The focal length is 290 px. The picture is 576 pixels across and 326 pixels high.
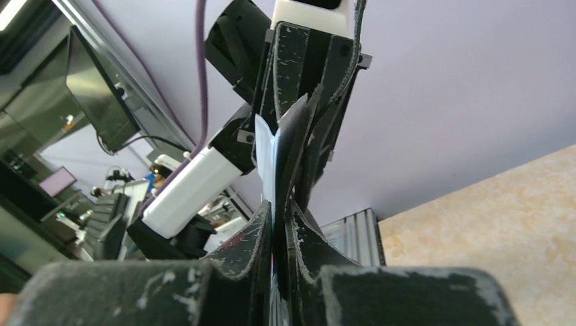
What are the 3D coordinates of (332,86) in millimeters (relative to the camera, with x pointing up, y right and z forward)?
(52, 29, 194)

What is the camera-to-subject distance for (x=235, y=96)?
66.1 cm

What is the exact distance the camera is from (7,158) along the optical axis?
3.842 m

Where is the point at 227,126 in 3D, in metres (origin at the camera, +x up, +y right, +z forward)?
(0.043, -0.067, 0.327)

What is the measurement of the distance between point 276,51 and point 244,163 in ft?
0.588

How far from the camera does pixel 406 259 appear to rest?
0.586 metres

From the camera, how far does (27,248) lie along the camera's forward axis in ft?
13.181

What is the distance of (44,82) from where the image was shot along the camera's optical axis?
3.567 meters

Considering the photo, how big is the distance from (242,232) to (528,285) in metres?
0.510

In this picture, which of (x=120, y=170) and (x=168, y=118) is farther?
(x=120, y=170)

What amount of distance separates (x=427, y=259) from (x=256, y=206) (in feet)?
1.441

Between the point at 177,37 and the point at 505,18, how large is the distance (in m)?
0.631

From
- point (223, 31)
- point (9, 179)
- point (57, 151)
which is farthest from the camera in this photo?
point (9, 179)

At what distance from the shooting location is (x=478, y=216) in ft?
1.838

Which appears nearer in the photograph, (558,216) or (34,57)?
(558,216)

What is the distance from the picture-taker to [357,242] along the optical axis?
0.697 meters

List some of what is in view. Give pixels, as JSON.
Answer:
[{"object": "ceiling lamp", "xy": [12, 10]}]

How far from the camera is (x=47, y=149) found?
10.245 feet
